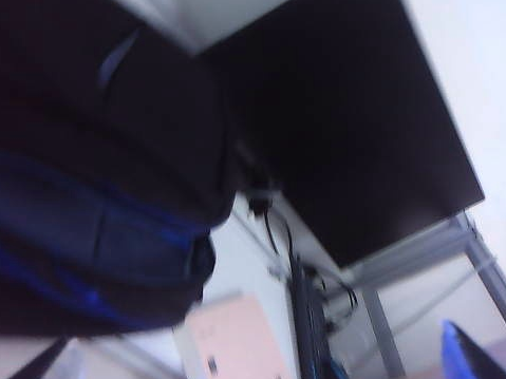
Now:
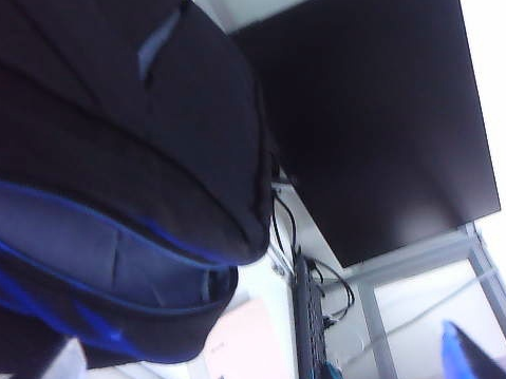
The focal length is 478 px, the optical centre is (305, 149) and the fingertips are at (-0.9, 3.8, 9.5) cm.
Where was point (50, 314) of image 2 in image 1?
[37, 278]
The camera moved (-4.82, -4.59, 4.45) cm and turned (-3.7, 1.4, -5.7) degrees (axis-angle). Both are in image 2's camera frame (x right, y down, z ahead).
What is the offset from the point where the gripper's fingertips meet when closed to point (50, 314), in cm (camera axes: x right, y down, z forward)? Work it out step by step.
In image 1: (37, 278)
Lens distortion: small
Corrected for the turn = (37, 278) rotated by (3.7, -1.4, 5.7) degrees = (15, 219)
Shift in y = 219 - 314 = -95 px
Pixels from centre = 219 - 149 = 70 px
Depth = (focal length · move down - pixels from centre · move ahead) / shift = (478 · (-4.59) - 70 · 4.45) / (-95) = (-2194.02 - 311.5) / (-95) = -2505.52 / (-95) = 26.4 cm
Right of the camera ≈ -14.0 cm
Down from the camera ≈ 9.0 cm
From the fingertips = (right, down, depth) - fingertips = (-14.0, 9.0, 26.4) - (-0.9, 3.8, 9.5) = (-13.1, 5.2, 16.9) cm
Between the fingers? no
